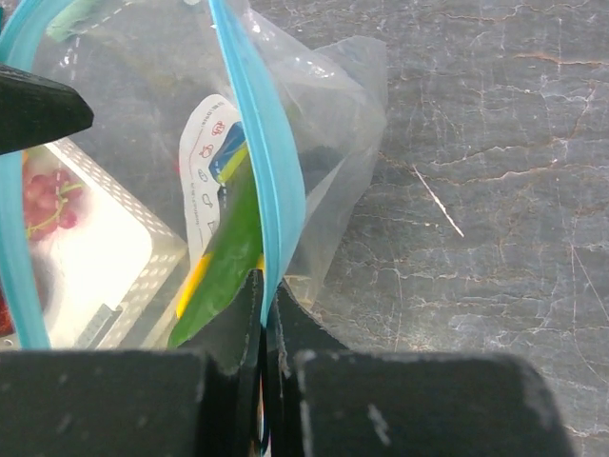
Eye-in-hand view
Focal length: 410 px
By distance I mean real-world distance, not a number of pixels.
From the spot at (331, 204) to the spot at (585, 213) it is 187 millimeters.
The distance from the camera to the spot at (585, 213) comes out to 319 millimeters.
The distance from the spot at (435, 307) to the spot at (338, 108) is 182 millimeters.
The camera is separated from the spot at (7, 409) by 29 millimeters.
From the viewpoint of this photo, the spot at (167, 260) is 327 millimeters away.
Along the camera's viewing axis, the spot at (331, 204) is 352 millimeters out.
